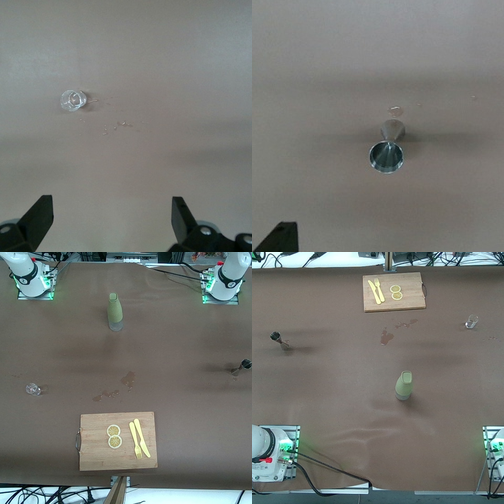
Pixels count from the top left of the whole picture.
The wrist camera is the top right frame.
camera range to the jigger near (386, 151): 0.510 meters
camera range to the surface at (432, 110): 0.586 meters
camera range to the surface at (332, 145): 0.627 meters
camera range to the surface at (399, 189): 0.640 meters
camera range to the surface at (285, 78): 0.597 meters
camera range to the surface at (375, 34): 0.557 meters
